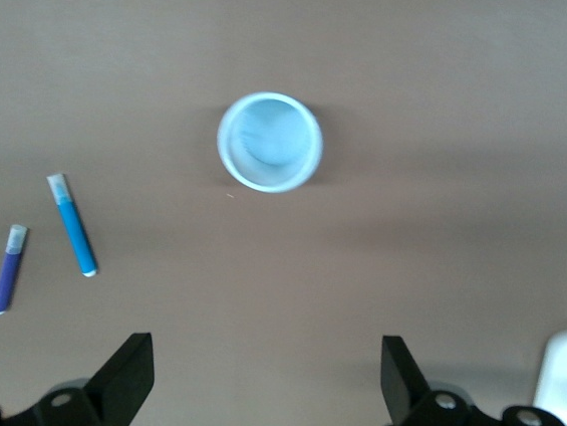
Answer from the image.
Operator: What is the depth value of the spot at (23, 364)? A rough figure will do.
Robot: 56 centimetres.
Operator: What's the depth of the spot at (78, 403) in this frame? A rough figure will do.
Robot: 11 centimetres.
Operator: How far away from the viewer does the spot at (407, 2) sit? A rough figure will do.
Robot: 39 centimetres.
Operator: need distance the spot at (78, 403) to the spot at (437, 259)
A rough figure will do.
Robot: 45 centimetres.
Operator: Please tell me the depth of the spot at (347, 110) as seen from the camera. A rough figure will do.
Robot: 43 centimetres.
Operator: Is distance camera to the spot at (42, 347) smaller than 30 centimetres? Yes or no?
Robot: No.
